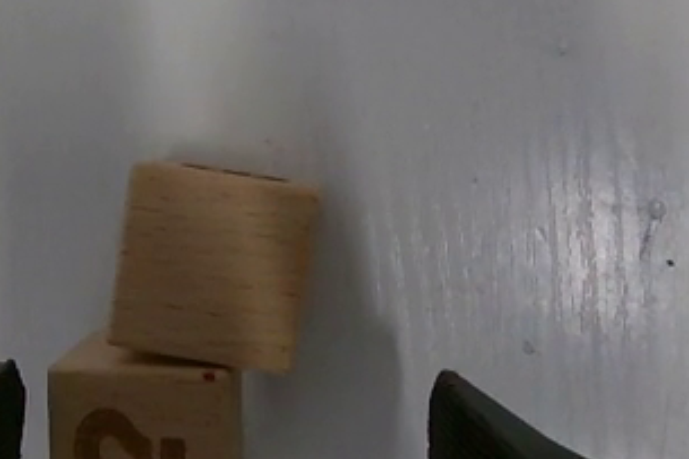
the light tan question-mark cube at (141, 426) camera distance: 0.143 m
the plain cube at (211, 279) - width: 0.030 m
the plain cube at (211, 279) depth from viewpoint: 0.141 m
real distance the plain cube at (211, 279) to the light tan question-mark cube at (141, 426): 0.026 m
